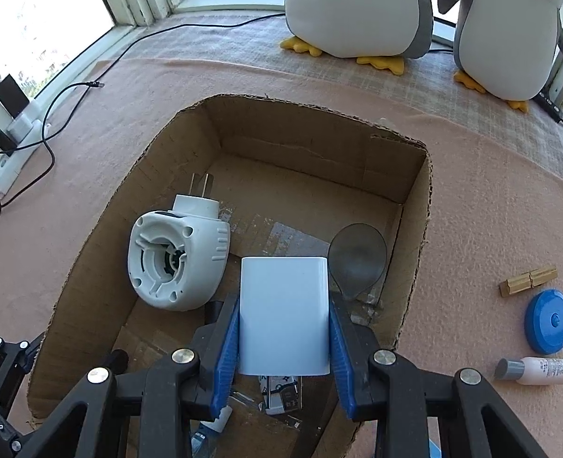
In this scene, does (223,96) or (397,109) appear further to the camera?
(397,109)

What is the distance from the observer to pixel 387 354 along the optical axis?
7.5cm

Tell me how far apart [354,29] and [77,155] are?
13.65 inches

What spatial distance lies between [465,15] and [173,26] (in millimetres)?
462

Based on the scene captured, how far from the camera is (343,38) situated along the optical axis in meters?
0.26

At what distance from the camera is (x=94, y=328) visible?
0.516 feet

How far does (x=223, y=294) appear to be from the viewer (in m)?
0.18

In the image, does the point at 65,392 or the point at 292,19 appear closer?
the point at 65,392

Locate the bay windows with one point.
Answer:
(24,9)

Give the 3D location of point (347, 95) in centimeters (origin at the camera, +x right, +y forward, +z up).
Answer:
(6.4, 25.7, 13.0)

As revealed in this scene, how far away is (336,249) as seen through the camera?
7.07 inches

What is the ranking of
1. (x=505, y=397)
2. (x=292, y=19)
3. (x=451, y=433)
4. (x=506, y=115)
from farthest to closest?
(x=292, y=19) > (x=506, y=115) > (x=505, y=397) > (x=451, y=433)

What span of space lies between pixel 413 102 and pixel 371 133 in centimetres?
14.2

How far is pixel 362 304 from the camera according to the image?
0.17 meters

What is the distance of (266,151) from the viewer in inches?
8.48

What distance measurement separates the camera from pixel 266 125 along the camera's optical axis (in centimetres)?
19.4

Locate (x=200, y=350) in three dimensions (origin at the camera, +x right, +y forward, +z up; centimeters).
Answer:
(-2.5, 8.0, -3.7)

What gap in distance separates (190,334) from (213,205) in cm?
8.5
